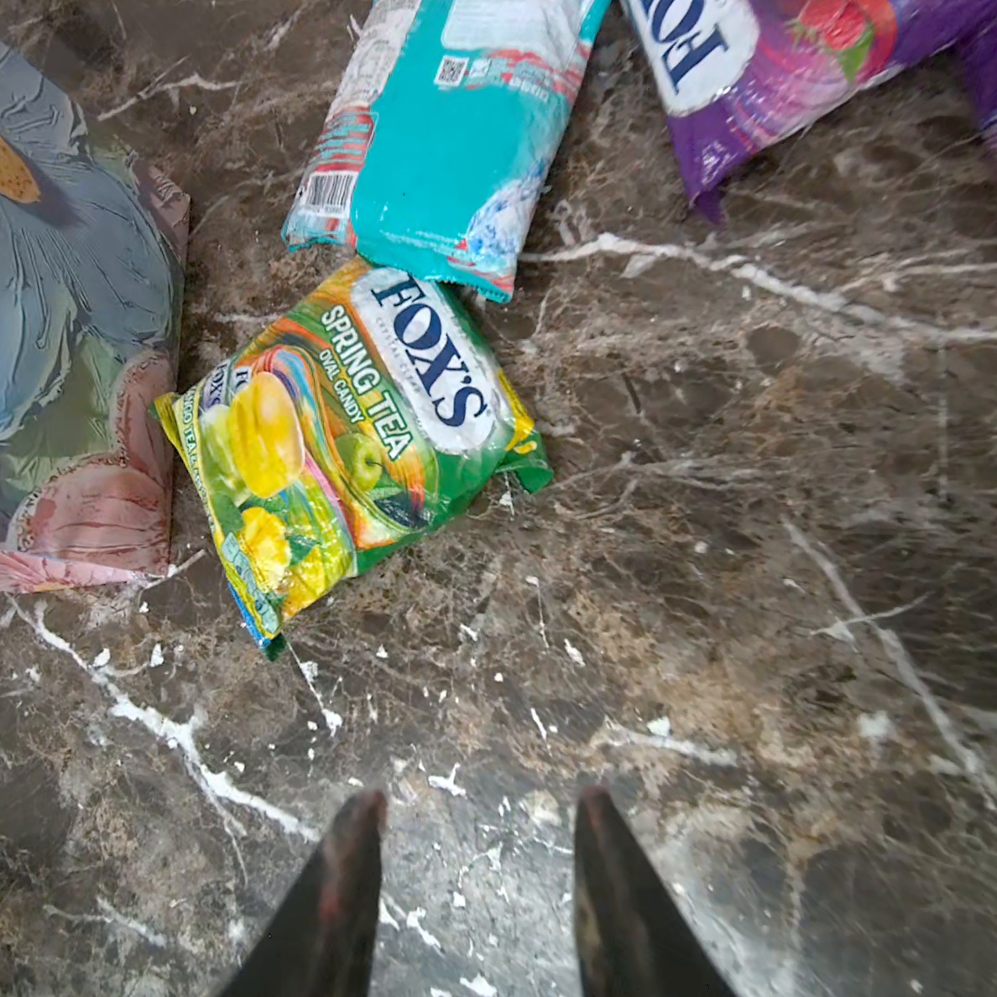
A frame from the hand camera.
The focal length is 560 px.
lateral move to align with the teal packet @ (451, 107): 0.7 centimetres left
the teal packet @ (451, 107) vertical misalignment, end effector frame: 11.7 centimetres up
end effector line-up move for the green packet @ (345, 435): 4.8 centimetres left and 1.1 centimetres up
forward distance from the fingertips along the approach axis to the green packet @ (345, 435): 14.2 centimetres
